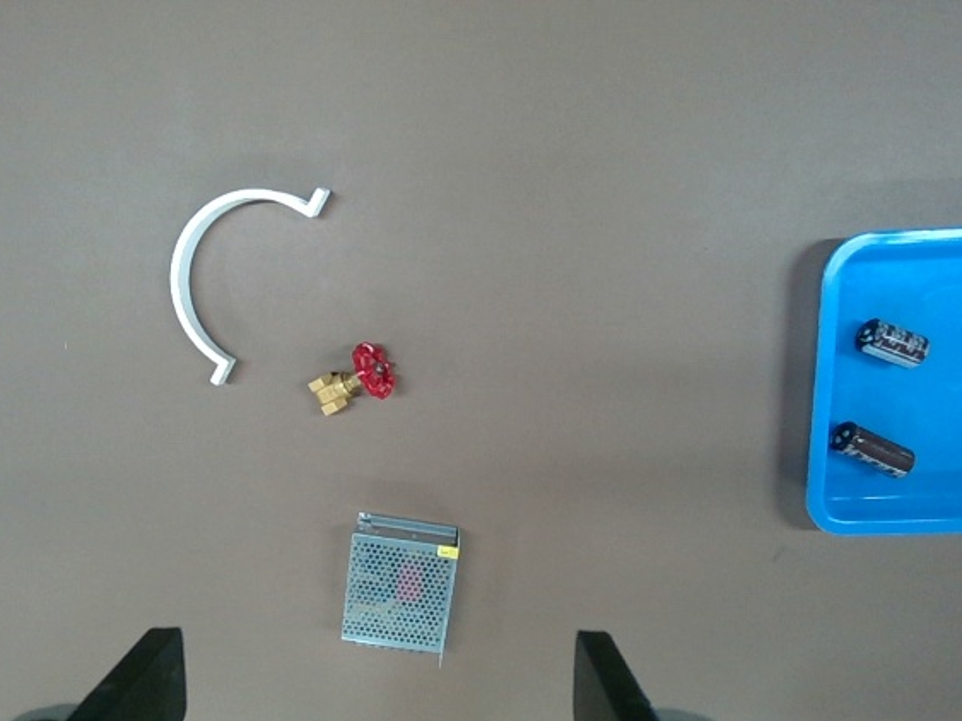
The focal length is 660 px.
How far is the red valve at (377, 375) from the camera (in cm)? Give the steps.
Actual size ≈ 5.0 cm
Opposite edges: (361, 343), (387, 395)
Apparent size = sqrt((387 - 361)^2 + (395 - 343)^2) = 58 px
Distance from the camera = focal length * actual size / apparent size = 660 * 5.0 / 58 = 56.9 cm
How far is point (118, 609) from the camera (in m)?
0.678
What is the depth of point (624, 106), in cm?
55.6
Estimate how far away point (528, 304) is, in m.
0.594
